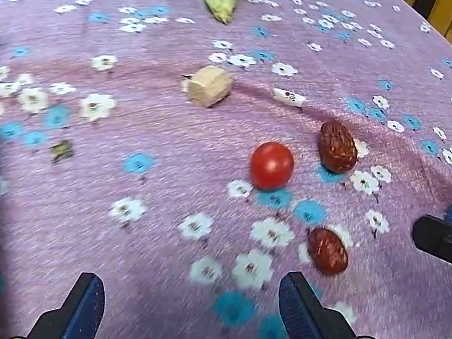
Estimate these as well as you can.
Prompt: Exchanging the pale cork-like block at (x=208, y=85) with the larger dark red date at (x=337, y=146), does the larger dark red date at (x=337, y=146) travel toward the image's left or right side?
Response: Left

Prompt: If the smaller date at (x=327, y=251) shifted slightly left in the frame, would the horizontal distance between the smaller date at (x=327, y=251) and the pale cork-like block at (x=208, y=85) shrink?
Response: Yes

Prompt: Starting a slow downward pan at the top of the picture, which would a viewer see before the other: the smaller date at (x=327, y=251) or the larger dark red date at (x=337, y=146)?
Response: The larger dark red date

